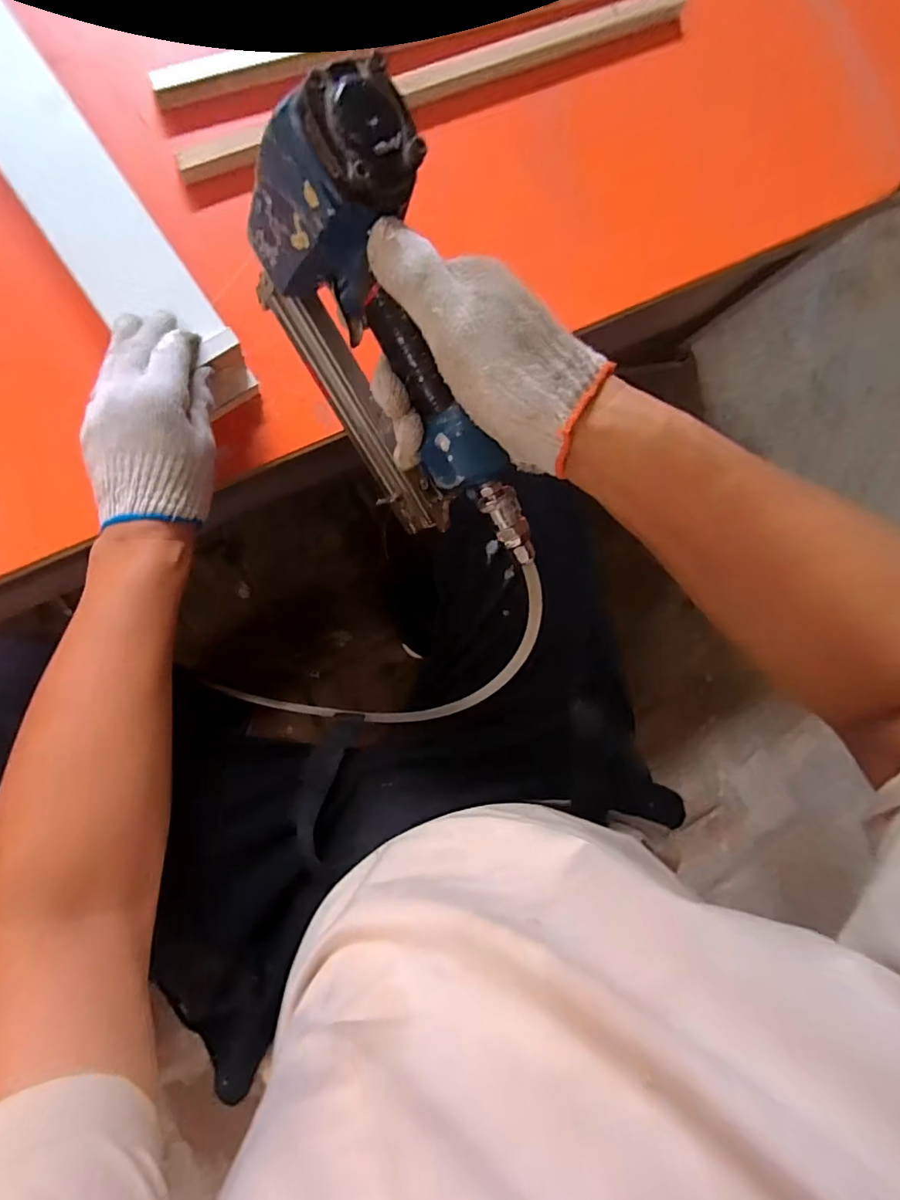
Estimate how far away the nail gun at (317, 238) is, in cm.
31.4
